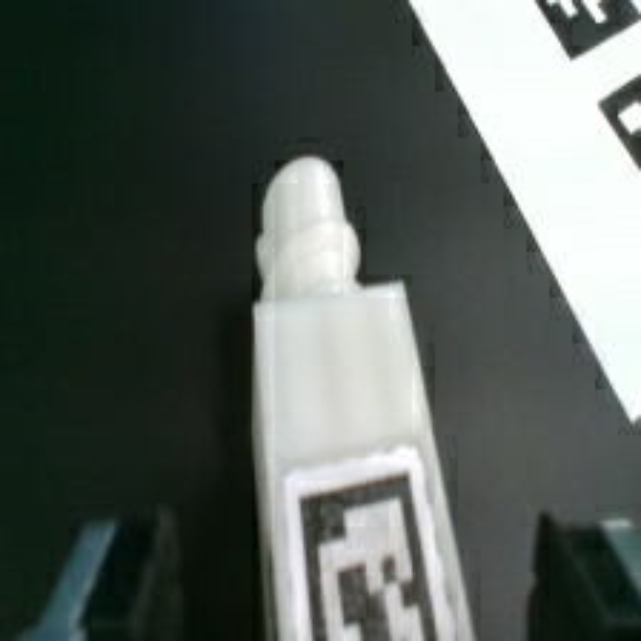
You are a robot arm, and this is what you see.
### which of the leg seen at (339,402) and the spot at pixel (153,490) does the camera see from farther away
spot at pixel (153,490)

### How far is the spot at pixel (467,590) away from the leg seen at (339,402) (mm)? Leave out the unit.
48

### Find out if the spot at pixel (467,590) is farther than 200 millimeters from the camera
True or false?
false

